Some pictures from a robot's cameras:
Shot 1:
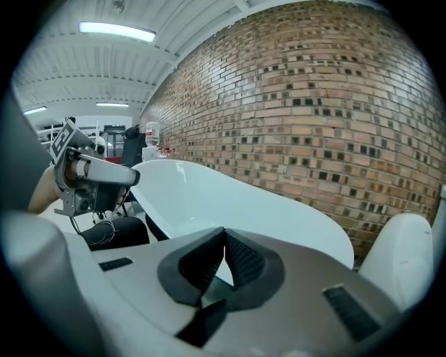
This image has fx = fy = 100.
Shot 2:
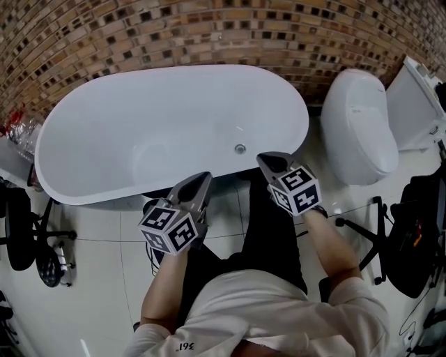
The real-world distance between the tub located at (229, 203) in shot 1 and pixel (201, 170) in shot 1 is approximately 39.3 centimetres.
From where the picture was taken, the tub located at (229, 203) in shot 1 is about 79.5 centimetres away.
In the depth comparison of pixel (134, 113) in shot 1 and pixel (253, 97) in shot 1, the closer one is pixel (253, 97) in shot 1.
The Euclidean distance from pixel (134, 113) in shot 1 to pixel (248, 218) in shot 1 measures 576.2 centimetres.
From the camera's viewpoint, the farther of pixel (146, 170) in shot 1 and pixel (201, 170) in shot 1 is pixel (201, 170) in shot 1.
